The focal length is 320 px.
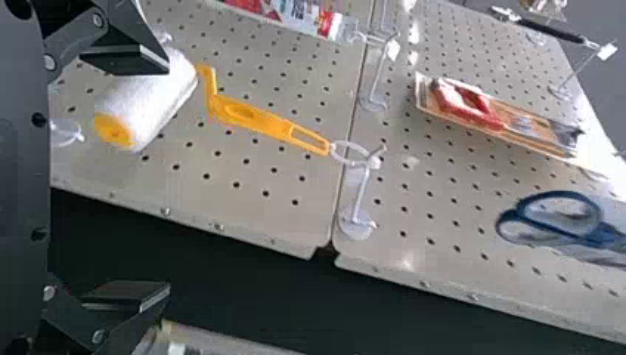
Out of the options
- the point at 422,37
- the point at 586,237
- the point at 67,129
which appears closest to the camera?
the point at 586,237

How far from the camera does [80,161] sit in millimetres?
282

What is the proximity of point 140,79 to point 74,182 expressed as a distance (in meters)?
0.14

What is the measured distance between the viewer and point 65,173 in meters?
0.27

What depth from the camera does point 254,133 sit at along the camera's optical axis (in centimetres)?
34.3

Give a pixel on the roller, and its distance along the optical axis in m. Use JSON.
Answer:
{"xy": [143, 104], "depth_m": 0.207}

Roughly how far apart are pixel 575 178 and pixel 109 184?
1.783 feet

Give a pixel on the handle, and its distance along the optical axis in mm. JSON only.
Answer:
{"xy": [259, 123], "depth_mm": 233}

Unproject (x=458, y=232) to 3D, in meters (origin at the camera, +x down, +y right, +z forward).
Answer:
(0.059, 0.146, 0.331)

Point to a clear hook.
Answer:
[358,231]

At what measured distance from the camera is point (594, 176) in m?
0.43

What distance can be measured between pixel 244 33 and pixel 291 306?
35.6 centimetres

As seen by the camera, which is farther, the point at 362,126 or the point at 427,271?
the point at 362,126

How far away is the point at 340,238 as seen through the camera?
300 mm

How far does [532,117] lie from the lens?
438mm

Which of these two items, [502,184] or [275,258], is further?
[502,184]

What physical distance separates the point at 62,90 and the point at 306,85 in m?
0.26

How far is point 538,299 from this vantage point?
12.16 inches

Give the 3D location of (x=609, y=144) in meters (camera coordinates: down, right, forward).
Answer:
(-0.048, 0.442, 0.483)

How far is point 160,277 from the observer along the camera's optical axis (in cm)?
28.3
